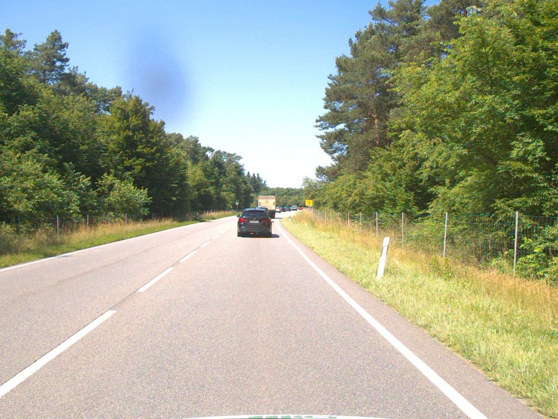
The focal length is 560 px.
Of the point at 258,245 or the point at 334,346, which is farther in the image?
the point at 258,245

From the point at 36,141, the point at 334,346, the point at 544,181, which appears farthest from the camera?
the point at 36,141

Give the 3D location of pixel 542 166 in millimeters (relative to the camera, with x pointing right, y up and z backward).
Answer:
(7084, 1099, -15350)

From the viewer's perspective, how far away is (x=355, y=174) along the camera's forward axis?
155 ft

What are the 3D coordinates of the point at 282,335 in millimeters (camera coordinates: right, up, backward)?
(42, -1462, -6892)

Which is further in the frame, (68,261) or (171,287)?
(68,261)

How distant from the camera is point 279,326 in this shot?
7.40 meters

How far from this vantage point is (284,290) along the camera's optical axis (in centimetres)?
1070

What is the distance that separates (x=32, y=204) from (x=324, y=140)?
1580 inches

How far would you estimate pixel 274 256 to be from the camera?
59.6ft

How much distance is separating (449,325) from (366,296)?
2963 millimetres

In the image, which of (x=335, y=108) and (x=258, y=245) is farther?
(x=335, y=108)

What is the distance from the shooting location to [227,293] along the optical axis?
10110 millimetres

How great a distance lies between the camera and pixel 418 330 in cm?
730

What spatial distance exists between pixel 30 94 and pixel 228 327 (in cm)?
3582

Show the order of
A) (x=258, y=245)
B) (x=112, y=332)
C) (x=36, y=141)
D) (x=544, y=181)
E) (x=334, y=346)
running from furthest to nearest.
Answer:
1. (x=36, y=141)
2. (x=258, y=245)
3. (x=544, y=181)
4. (x=112, y=332)
5. (x=334, y=346)

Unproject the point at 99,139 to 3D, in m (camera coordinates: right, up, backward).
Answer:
(-16.15, 5.95, -50.06)

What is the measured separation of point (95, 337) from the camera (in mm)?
6556

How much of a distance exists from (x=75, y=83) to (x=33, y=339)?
202 ft

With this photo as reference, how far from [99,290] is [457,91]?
1123cm

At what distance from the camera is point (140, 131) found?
55.4 m

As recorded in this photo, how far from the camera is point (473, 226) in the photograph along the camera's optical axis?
84.3ft

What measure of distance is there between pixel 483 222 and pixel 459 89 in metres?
12.2
